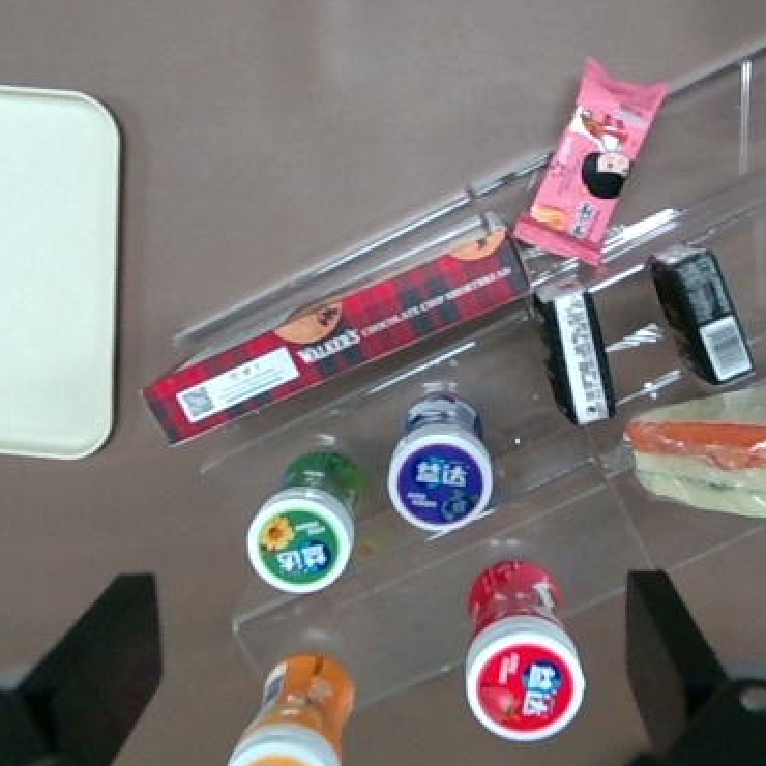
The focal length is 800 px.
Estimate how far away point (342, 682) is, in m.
0.447
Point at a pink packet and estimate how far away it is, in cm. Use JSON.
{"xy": [568, 220], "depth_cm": 50.4}
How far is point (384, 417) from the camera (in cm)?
57.5
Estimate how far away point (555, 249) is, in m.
0.518
